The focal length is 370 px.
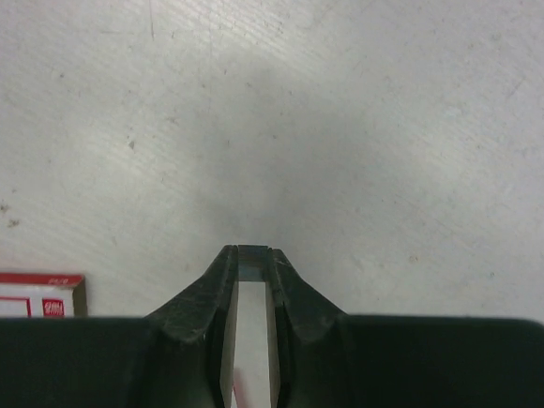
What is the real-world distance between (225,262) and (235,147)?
5.5 cm

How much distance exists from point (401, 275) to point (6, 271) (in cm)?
18.8

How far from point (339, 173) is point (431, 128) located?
0.145 ft

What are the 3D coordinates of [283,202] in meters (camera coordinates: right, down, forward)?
(0.005, -0.001, 0.166)

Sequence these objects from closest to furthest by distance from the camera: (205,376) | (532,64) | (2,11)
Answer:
(205,376)
(2,11)
(532,64)

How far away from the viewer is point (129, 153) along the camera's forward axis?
0.503 ft

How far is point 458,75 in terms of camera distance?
6.12 inches

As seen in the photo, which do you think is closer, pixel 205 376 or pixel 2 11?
pixel 205 376

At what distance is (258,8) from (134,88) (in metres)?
0.057

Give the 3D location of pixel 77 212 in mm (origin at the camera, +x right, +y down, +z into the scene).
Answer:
(-86, 4, 159)

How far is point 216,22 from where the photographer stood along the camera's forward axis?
0.141m

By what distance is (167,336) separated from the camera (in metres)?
0.041

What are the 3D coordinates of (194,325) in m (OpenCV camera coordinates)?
(-0.015, 0.024, 0.071)

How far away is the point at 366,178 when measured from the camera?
166mm

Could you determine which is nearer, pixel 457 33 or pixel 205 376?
pixel 205 376

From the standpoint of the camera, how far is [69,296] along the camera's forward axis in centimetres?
15.9

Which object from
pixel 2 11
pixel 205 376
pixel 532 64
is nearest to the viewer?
pixel 205 376

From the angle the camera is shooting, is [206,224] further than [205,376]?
Yes

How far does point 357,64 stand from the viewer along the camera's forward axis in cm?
15.0

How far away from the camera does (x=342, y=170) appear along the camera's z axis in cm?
16.4

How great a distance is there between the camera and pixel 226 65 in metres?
0.146

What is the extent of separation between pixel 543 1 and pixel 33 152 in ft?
0.704
